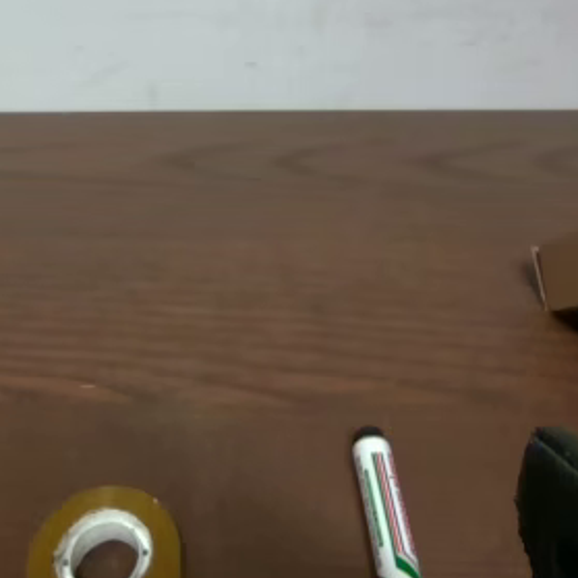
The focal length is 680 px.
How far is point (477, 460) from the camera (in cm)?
29.1
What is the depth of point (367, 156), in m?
0.533
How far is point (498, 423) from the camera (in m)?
0.307
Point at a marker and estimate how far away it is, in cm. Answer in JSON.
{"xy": [371, 450], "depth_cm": 27.6}
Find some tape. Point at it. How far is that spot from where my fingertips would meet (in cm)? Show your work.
Where the fingertips would meet: at (195, 458), depth: about 9.5 cm
Tape: at (108, 512), depth: about 25.2 cm
Forward = object depth - fingertip depth = 25.2 - 9.5 = 15.7 cm
Right of the fingertips: about -3.4 cm
Down from the fingertips: about 7.6 cm
Total distance = sqrt(forward^2 + right^2 + down^2) = sqrt(15.7^2 + (-3.4)^2 + 7.6^2) = 17.8 cm
